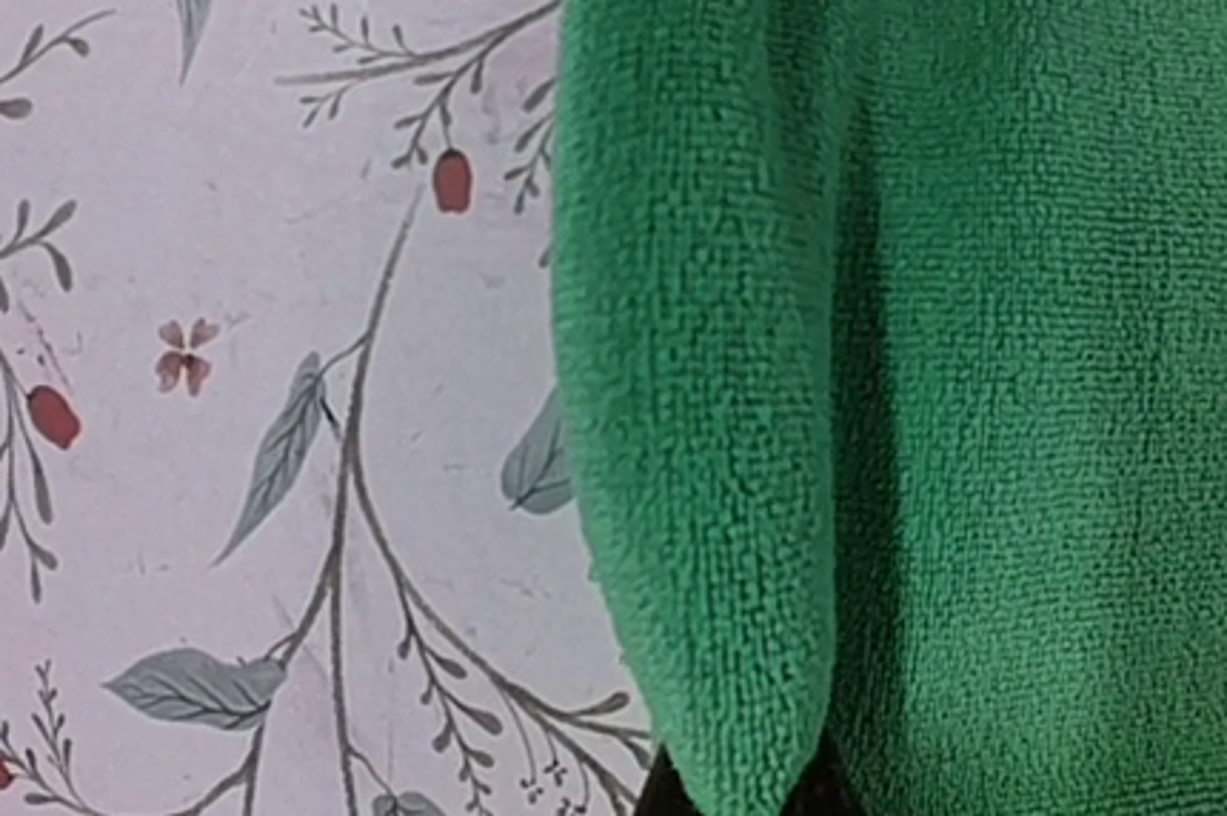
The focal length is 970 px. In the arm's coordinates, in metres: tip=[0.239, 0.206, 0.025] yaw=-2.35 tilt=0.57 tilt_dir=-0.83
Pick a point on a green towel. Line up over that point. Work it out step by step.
Green towel: pixel (1105, 155)
Spot straight below the gripper: (750, 761)
Offset right in the picture: about 0.044 m
Offset up in the picture: about 0.065 m
Picture right, in the arm's axes = (cos(yaw), sin(yaw)) = (cos(-2.35), sin(-2.35)) = (-0.703, -0.711)
Picture up, in the arm's axes = (-sin(yaw), cos(yaw)) = (0.711, -0.703)
Move = offset right * picture right + offset up * picture up = 0.044 * (-0.703, -0.711) + 0.065 * (0.711, -0.703) = (0.015, -0.077) m
Target = tip + move = (0.239, 0.206) + (0.015, -0.077) = (0.254, 0.129) m
Distance to move = sqrt(0.015^2 + (-0.077)^2) = 0.078 m
Already lined up (within 0.02 m)? 0.078 >= 0.02, so no
